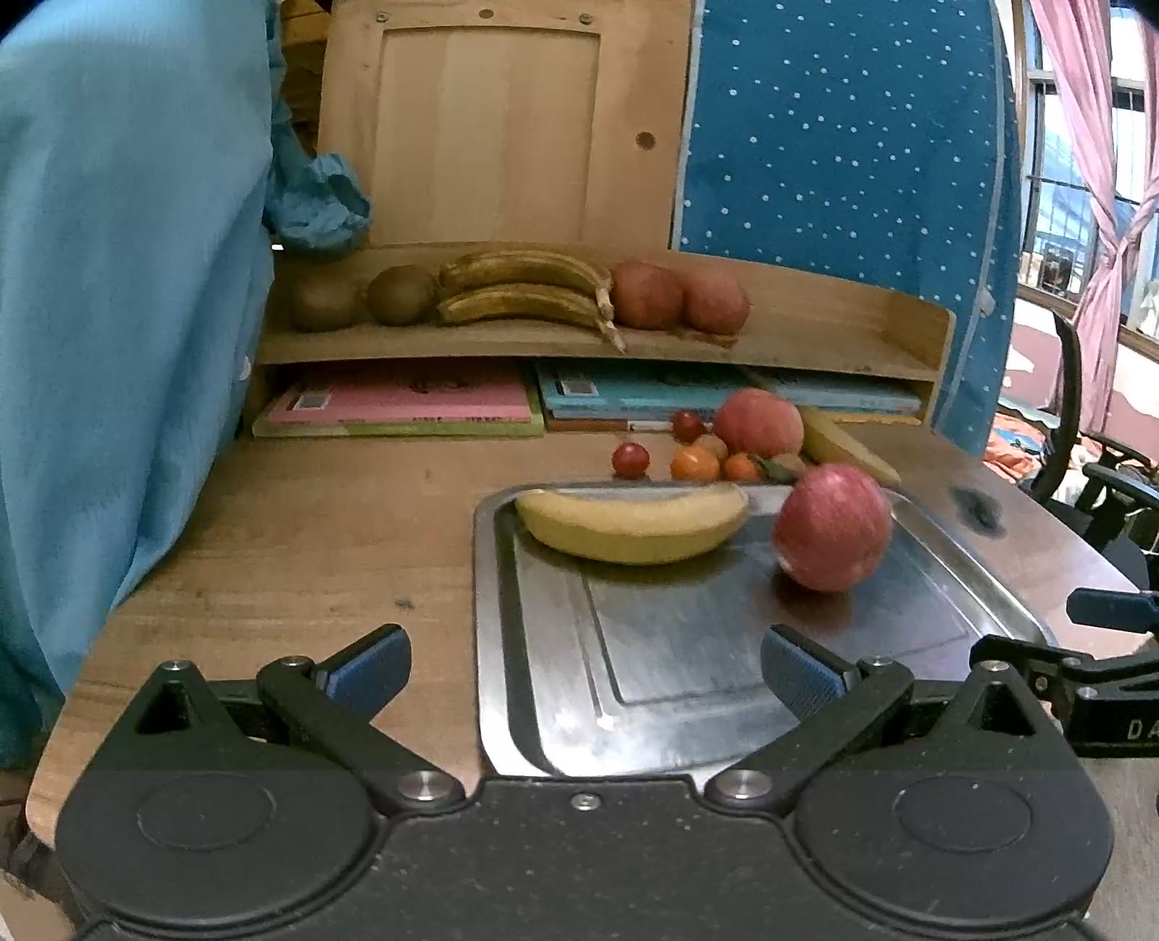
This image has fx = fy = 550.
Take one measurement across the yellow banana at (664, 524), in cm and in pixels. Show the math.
Physical size ≈ 11.7 cm
Endpoints: (524, 529), (743, 522)
Size in the image = √((743 − 524)² + (529 − 522)²) = 219 px
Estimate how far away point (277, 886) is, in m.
0.037
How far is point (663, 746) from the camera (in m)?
0.184
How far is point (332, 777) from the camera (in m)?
0.057
